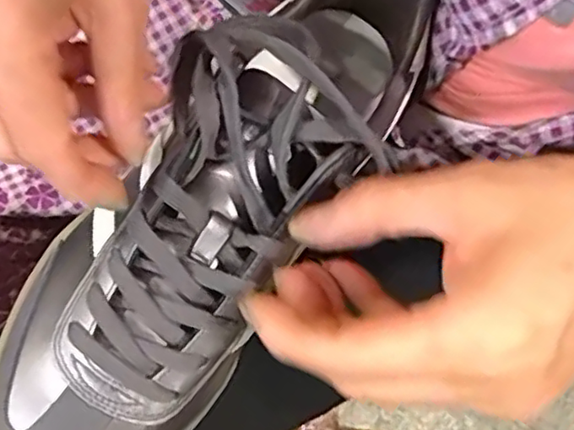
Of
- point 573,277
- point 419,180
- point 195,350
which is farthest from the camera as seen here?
point 195,350

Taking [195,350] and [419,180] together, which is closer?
[419,180]

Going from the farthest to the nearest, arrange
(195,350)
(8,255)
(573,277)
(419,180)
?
(8,255) > (195,350) > (419,180) > (573,277)

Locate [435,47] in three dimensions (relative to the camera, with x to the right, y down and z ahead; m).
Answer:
(0.064, -0.074, 0.288)

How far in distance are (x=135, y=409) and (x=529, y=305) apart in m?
0.143

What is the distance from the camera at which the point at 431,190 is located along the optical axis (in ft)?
0.641

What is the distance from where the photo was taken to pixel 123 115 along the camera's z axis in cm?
20.8

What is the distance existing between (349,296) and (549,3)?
0.114m

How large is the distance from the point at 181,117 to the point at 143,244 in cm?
4.9

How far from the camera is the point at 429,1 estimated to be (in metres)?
0.269

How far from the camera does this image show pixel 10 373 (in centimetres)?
23.8

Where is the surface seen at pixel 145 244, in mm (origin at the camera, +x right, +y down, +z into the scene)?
(-53, 11, 230)

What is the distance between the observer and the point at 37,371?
0.235m

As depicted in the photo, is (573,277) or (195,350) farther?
(195,350)

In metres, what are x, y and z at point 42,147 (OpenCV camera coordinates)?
(-0.076, -0.021, 0.188)

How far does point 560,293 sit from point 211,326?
0.115 meters

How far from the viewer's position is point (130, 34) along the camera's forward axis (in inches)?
7.68

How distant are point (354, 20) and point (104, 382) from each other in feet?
0.690

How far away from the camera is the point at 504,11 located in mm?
220

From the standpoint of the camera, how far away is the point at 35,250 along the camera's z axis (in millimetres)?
443

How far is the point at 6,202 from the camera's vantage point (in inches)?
15.01

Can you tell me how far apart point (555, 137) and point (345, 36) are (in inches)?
4.36

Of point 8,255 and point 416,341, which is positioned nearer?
point 416,341
